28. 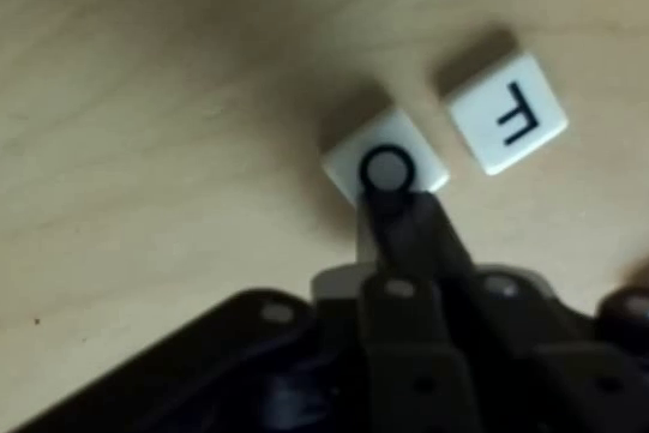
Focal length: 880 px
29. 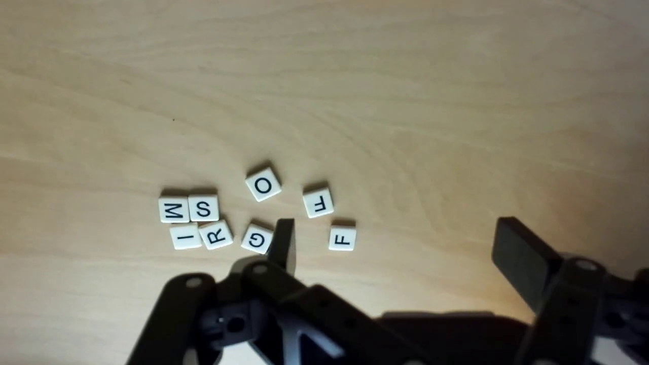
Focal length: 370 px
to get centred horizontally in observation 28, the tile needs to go left.
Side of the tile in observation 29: left.
